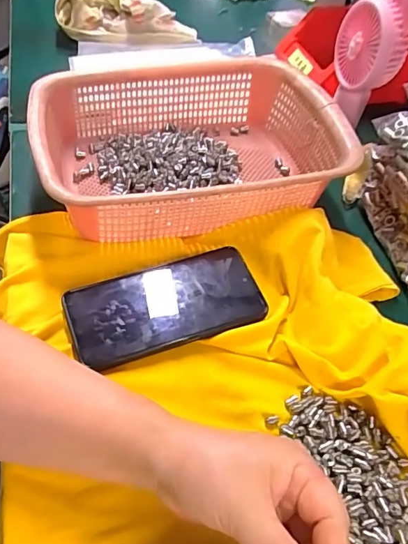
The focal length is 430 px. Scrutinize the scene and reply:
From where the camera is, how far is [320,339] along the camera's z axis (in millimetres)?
355

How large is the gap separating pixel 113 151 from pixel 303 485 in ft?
1.302

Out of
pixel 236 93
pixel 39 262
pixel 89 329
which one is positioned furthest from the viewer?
pixel 236 93

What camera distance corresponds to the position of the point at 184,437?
22.7cm

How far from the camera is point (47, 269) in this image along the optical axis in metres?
0.382

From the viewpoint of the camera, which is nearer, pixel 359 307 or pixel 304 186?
pixel 359 307

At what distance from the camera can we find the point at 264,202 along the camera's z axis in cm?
41.2

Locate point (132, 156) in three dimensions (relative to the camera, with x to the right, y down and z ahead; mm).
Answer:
(-78, -118, 474)

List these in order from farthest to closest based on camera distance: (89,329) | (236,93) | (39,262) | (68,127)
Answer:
1. (236,93)
2. (68,127)
3. (39,262)
4. (89,329)

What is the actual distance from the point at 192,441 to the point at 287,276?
206 millimetres

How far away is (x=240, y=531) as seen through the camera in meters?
0.194

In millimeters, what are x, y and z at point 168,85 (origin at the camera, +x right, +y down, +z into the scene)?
(-43, -200, 513)

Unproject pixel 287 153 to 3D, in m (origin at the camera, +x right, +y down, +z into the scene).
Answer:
(0.091, -0.129, 0.533)

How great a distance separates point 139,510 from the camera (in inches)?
10.20

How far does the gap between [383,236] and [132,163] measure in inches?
10.37

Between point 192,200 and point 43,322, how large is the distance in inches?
6.44

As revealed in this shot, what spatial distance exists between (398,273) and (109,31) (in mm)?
548

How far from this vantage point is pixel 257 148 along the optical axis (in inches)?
20.98

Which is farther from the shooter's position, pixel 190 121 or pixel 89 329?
pixel 190 121

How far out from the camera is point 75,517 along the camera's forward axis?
250mm

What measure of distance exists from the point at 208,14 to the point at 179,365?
751mm

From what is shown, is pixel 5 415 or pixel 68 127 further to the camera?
pixel 68 127

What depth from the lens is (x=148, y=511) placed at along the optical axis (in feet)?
0.851
